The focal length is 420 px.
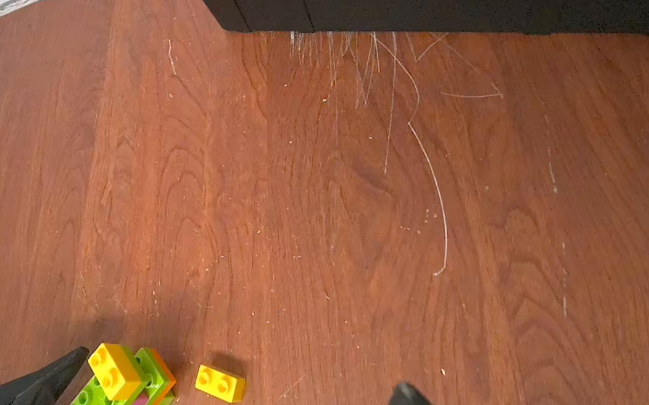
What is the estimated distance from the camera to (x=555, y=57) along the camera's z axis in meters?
0.351

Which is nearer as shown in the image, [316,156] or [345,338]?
[345,338]

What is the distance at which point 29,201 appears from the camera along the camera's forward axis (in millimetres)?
420

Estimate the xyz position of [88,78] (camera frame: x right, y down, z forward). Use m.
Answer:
(-0.294, -0.145, 0.461)

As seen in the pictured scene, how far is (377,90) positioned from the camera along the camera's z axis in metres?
0.371

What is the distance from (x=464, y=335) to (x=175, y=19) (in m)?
0.414

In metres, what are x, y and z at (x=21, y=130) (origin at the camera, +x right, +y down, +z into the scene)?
(-0.391, -0.087, 0.461)

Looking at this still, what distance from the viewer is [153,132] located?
41.1 centimetres

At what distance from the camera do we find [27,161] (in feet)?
1.452

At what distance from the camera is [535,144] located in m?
0.335

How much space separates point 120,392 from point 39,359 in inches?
6.17

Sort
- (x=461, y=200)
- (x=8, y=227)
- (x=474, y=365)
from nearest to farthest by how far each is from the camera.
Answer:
(x=474, y=365)
(x=461, y=200)
(x=8, y=227)

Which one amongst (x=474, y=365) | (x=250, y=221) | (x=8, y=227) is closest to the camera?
(x=474, y=365)

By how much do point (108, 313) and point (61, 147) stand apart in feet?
0.685

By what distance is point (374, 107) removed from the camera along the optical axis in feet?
1.203

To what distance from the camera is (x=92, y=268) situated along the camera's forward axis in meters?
0.376

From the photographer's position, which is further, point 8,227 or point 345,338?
point 8,227

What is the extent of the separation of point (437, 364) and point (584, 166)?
157 mm

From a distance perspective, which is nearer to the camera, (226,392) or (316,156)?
(226,392)

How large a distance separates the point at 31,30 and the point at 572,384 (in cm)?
69.8

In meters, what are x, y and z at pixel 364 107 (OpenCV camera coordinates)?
(0.031, -0.076, 0.369)

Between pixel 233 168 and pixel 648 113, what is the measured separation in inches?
11.61

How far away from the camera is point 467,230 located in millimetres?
325
